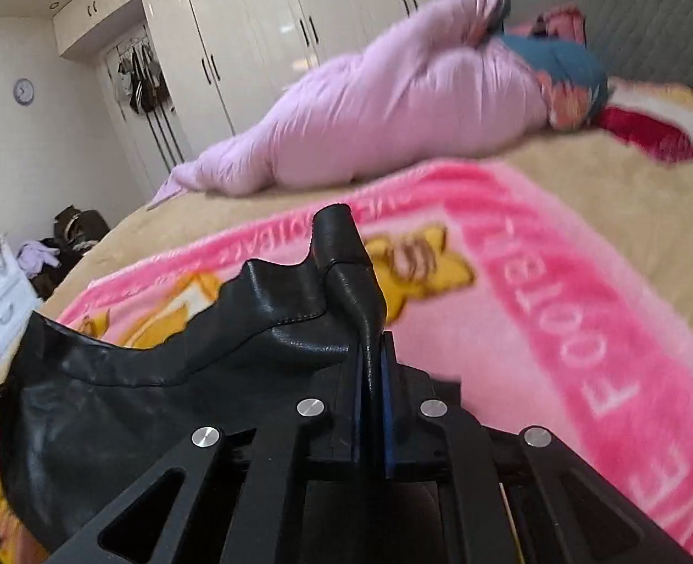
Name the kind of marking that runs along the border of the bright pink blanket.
Large, pale pink capital letters
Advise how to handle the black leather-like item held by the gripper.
Keep a firm but gentle grip on the folded material and move it slowly so it doesn't slip or crease sharply.
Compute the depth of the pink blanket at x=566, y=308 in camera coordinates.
247 mm.
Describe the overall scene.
A gripper holds a black leather-like item above a bed with a bright pink blanket spread over a tan cover. A bunched-up lilac quilt lies further back on the bed. White cupboards with dark handles line the wall behind, and a round clock hangs at the left.
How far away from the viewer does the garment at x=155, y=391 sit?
213 mm.
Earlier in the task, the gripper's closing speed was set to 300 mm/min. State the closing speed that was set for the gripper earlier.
The gripper's closing speed was set to 300 mm/min.
